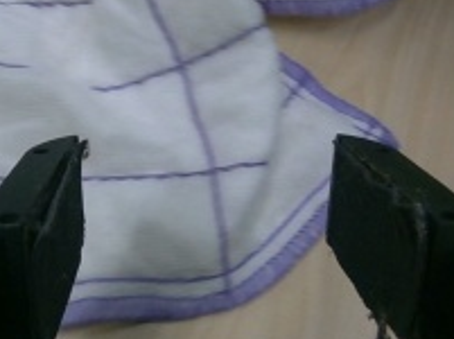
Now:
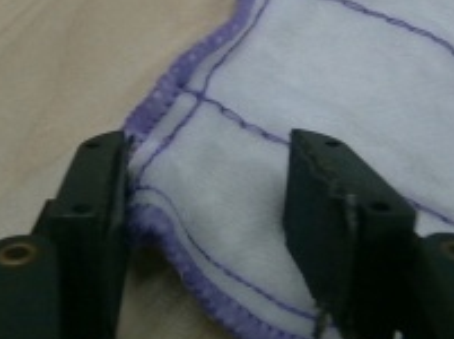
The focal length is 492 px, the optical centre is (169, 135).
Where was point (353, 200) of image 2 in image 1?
on the gripper
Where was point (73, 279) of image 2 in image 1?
on the gripper
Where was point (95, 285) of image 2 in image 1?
on the gripper
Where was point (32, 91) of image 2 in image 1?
out of view
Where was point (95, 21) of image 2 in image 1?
out of view
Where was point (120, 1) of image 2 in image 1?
out of view
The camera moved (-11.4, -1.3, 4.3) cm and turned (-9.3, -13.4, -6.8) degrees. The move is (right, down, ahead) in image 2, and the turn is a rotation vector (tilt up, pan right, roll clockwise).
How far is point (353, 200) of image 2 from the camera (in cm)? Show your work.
In image 1: it moves with the camera, so can't triangulate
Depth by eye ≈ 7.1 cm
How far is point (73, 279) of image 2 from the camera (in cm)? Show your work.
In image 1: it moves with the camera, so can't triangulate
Depth by eye ≈ 7.1 cm
